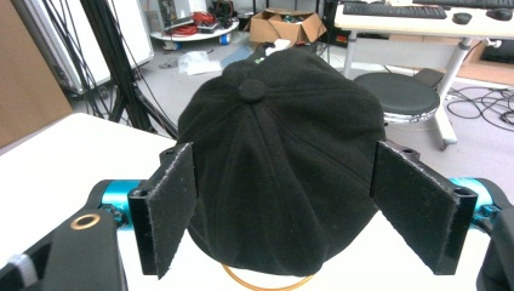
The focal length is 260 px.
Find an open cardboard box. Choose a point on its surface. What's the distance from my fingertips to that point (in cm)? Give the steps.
Where the fingertips would meet: pixel (277, 160), depth ≈ 11.2 cm
Open cardboard box: pixel (285, 24), depth ≈ 232.1 cm
Ahead = object depth − fingertip depth = 232.1 − 11.2 = 220.9 cm
Right of the fingertips ≈ 24.4 cm
Down from the fingertips ≈ -106.9 cm
Total distance = √(ahead² + right² + down²) = √(220.9² + 24.4² + (-106.9)²) = 246.6 cm
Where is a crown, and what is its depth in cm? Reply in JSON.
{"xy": [281, 150], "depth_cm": 18.6}
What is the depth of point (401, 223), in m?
0.089
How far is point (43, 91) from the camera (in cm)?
163.1
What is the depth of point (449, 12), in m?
1.204
